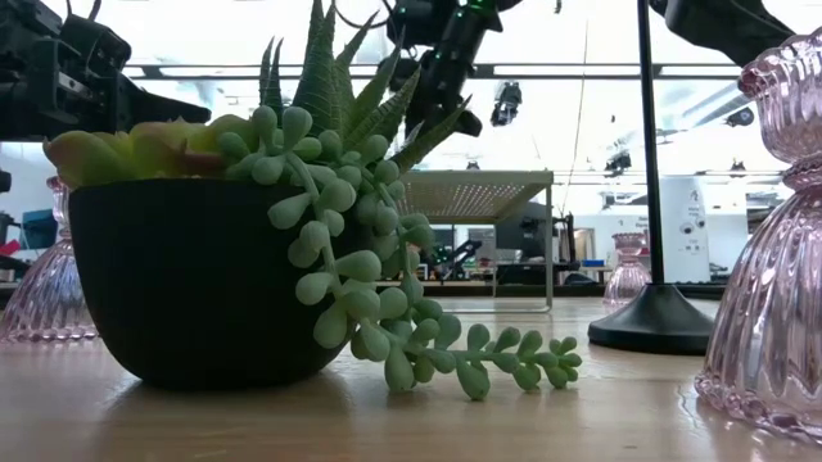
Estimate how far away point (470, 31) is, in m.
0.54
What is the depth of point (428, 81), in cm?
50.6
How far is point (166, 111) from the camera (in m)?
0.39
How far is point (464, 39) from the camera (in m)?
0.54
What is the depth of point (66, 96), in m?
0.34
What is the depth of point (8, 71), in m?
0.40
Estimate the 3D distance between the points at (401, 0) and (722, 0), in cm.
37.5
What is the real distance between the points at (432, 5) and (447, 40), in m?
0.06
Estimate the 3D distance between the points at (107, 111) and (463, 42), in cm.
40.0
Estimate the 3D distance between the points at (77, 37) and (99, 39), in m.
0.02
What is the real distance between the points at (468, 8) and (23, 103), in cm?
46.7
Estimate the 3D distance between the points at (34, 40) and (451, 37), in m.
0.42
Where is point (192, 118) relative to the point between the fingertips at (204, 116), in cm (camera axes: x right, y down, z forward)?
-0.8, 0.5, -0.9
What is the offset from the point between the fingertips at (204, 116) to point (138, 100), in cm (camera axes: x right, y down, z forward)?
-5.1, -0.9, -2.0
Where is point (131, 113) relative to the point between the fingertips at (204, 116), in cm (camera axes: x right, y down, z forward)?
-5.8, 0.3, -2.0
